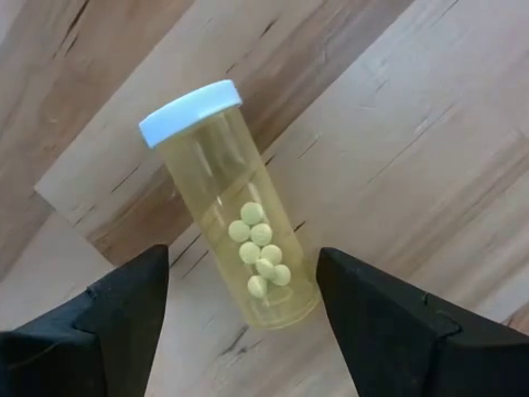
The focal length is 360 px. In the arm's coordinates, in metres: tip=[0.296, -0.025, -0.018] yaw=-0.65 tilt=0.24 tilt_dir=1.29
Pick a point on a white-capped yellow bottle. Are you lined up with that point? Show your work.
White-capped yellow bottle: pixel (196, 131)
Going straight down, the gripper lands at: (252, 263)
Error right in the picture ≈ -0.015 m
Error up in the picture ≈ 0.040 m
Picture right, in the arm's axes = (cos(yaw), sin(yaw)) = (cos(-0.65), sin(-0.65)) = (0.796, -0.605)
Picture up, in the arm's axes = (-sin(yaw), cos(yaw)) = (0.605, 0.796)
Move = error right × picture right + error up × picture up = -0.015 × (0.796, -0.605) + 0.040 × (0.605, 0.796) = (0.012, 0.041) m
Target = tip + move = (0.296, -0.025) + (0.012, 0.041) = (0.308, 0.016) m
Distance to move = √(0.012² + 0.041²) = 0.043 m
Lined up (within 0.02 m)? 0.043 ≥ 0.02, so no
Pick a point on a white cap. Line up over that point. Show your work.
White cap: pixel (215, 97)
Going straight down, the gripper lands at: (252, 263)
Error right in the picture ≈ -0.010 m
Error up in the picture ≈ 0.048 m
Picture right, in the arm's axes = (cos(yaw), sin(yaw)) = (cos(-0.65), sin(-0.65)) = (0.796, -0.605)
Picture up, in the arm's axes = (-sin(yaw), cos(yaw)) = (0.605, 0.796)
Move = error right × picture right + error up × picture up = -0.010 × (0.796, -0.605) + 0.048 × (0.605, 0.796) = (0.021, 0.044) m
Target = tip + move = (0.296, -0.025) + (0.021, 0.044) = (0.317, 0.019) m
Distance to move = √(0.021² + 0.044²) = 0.049 m
Lined up before moving (within 0.02 m)? 0.049 ≥ 0.02, so no
